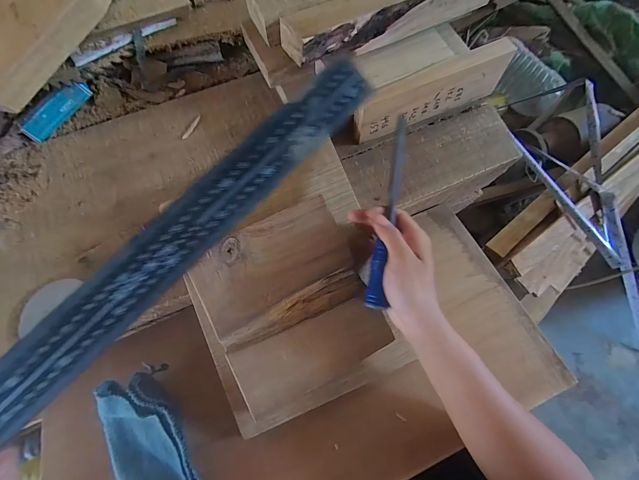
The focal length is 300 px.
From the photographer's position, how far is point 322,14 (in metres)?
0.387

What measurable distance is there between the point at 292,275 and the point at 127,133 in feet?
1.150

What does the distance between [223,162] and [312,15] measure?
0.938ft

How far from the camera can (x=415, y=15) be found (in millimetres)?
388

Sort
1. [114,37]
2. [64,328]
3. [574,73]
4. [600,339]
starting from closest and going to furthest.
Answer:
[64,328] < [114,37] < [600,339] < [574,73]

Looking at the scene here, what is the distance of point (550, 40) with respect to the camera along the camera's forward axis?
1258 mm

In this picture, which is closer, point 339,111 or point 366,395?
point 339,111

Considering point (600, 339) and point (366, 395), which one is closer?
point (366, 395)

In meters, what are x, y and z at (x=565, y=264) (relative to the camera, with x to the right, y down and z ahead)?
(0.577, 0.057, 0.701)

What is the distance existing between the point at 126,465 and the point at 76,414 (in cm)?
11.0

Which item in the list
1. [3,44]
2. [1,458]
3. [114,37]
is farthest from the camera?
[114,37]

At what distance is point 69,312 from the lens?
20.6cm

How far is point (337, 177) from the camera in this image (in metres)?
0.395

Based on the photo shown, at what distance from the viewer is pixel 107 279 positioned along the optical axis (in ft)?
0.695

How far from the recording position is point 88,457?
0.363 m

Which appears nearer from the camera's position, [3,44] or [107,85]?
[3,44]

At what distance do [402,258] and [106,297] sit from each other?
9.57 inches

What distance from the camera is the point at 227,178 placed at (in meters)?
0.231

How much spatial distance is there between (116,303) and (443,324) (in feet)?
0.907

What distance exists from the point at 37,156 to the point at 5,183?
0.055 metres

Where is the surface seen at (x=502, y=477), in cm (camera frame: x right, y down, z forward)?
(18.0, 23.4, 29.4)

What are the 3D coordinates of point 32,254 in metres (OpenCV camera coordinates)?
(-0.377, 0.020, 0.393)

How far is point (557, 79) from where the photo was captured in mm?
1081
